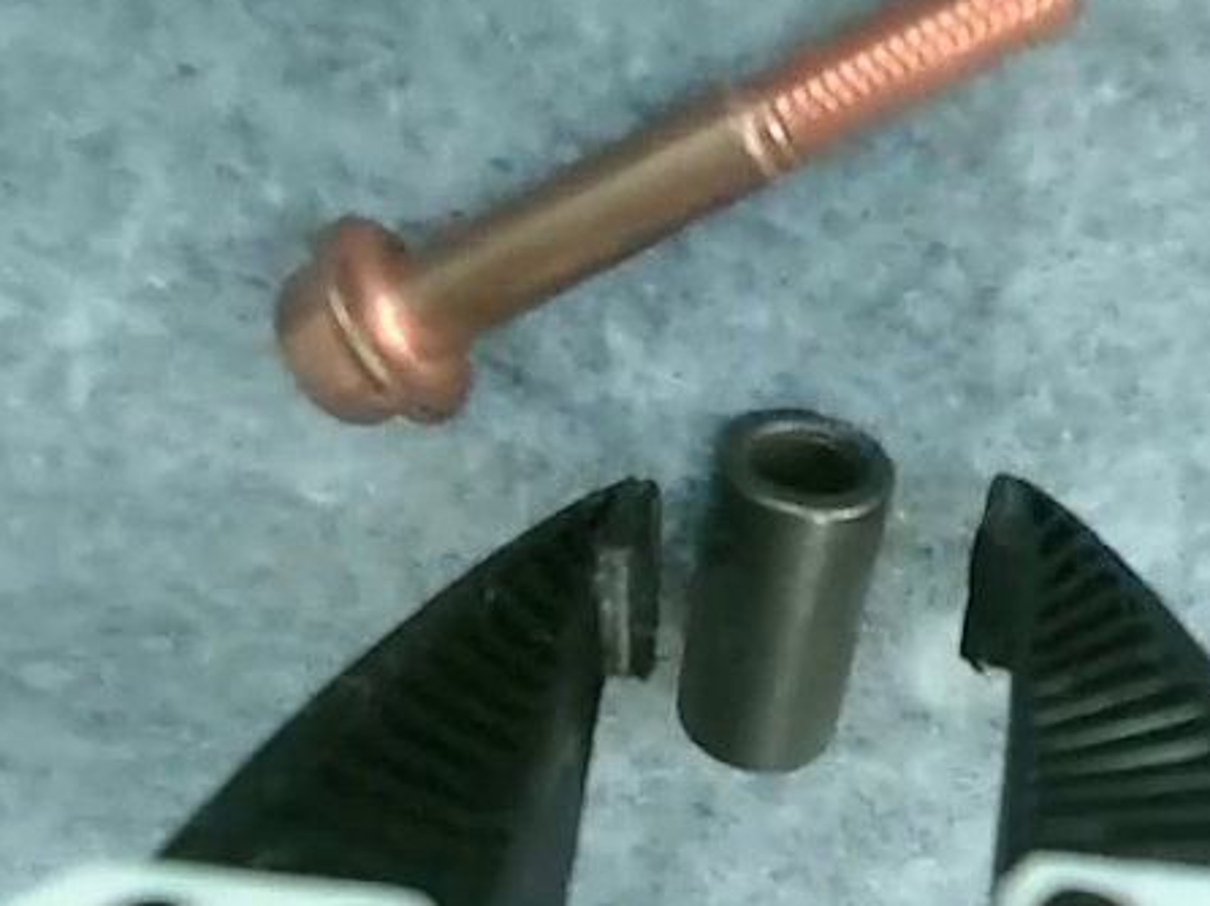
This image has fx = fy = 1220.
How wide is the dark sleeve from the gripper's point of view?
around 1.7 cm
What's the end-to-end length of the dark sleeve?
around 3.6 cm
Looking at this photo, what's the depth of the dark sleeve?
around 11.2 cm
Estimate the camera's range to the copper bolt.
around 10.5 cm
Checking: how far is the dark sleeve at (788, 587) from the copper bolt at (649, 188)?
around 3.9 cm
